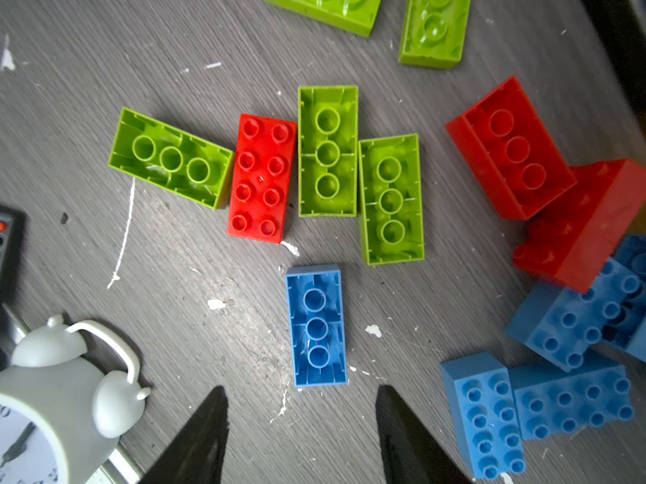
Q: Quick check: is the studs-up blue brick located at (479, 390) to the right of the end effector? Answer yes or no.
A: Yes
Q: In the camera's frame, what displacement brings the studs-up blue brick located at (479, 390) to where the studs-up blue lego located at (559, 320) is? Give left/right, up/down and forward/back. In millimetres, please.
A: right 41 / up 40 / back 7
